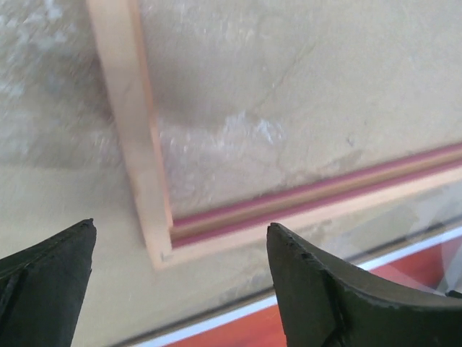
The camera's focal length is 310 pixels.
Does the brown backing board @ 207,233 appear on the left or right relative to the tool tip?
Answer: Right.
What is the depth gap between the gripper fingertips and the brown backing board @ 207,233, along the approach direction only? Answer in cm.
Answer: About 3.1 cm.
